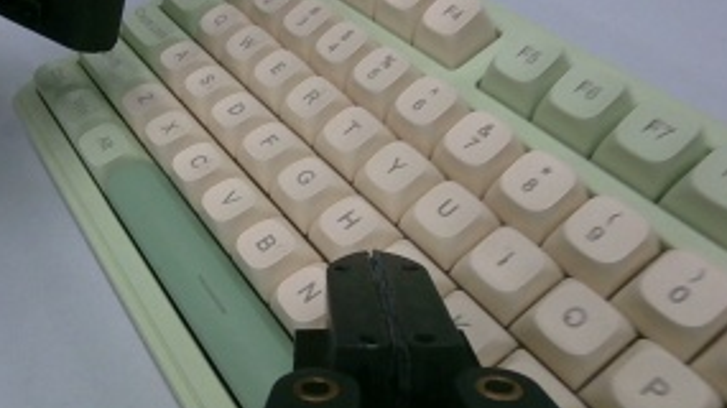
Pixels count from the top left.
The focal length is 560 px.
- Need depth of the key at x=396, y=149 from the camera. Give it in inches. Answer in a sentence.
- Measured from the camera, the key at x=396, y=149 is 5.7 in away.
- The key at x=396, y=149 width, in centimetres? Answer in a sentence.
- The true width of the key at x=396, y=149 is 1.6 cm.
